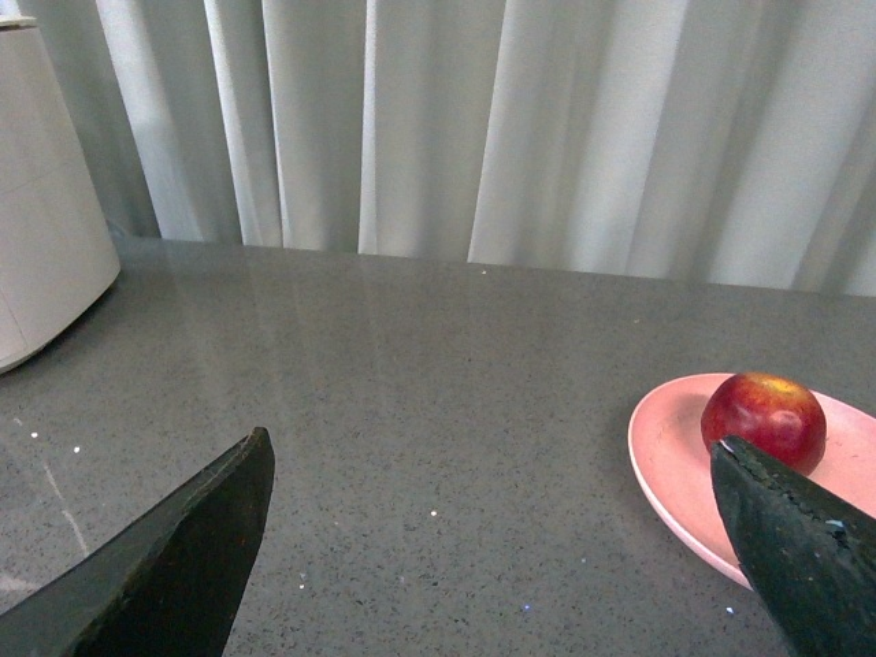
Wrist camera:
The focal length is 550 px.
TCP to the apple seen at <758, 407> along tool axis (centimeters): 23.1
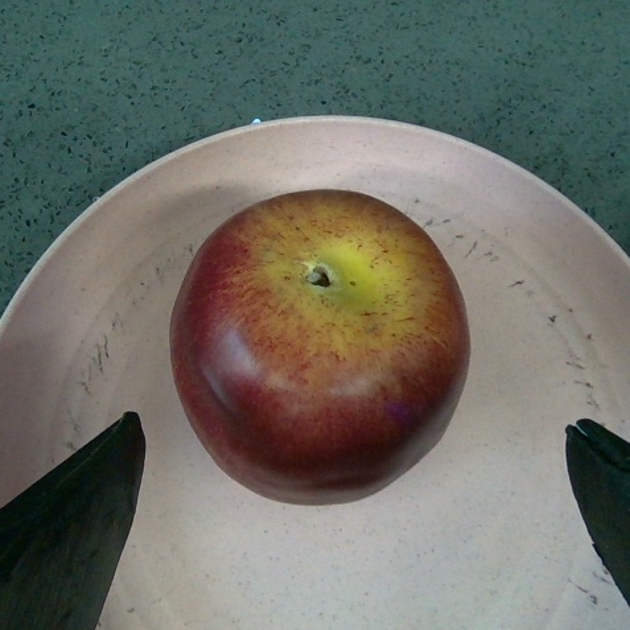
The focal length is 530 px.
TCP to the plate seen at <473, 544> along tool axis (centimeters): 3.2
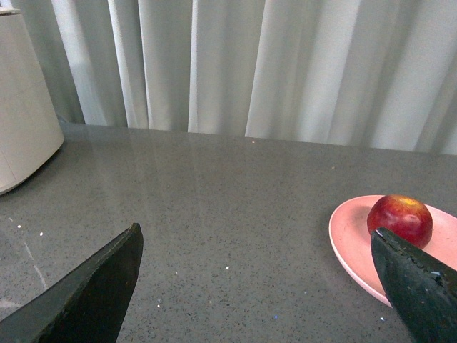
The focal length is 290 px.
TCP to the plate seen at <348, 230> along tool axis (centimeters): 26.2
